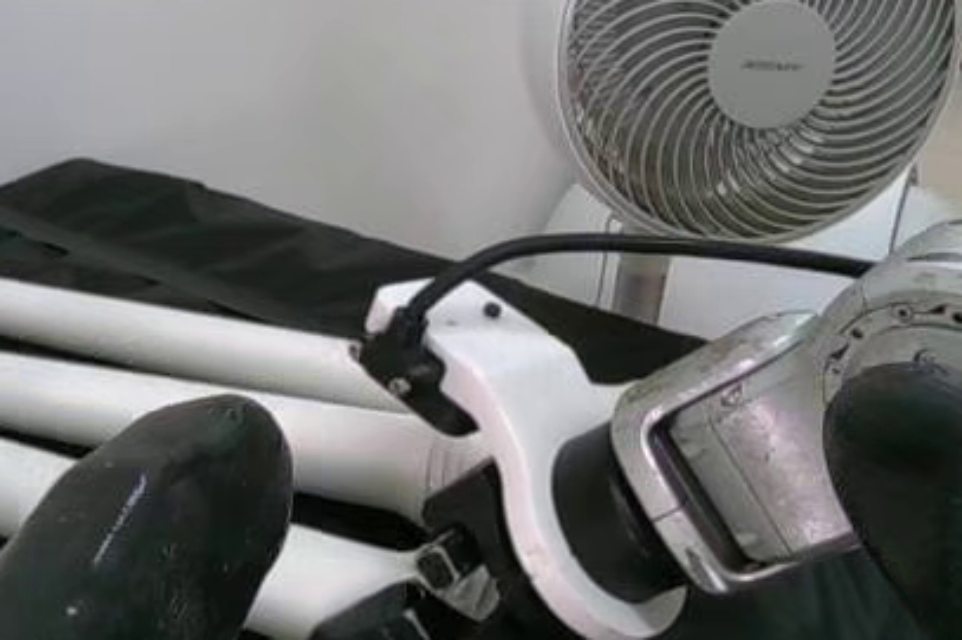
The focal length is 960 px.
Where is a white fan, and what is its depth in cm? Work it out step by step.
Position in the image: (748, 27)
Edges: (532, 6), (961, 45)
Apparent size = sqrt((961 - 532)^2 + (45 - 6)^2) = 431 px
True size ≈ 27.2 cm
Distance from the camera = focal length * true size / apparent size = 960 * 27.2 / 431 = 60.6 cm
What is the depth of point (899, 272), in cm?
20.7
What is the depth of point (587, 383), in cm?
28.8
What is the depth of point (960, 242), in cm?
20.7
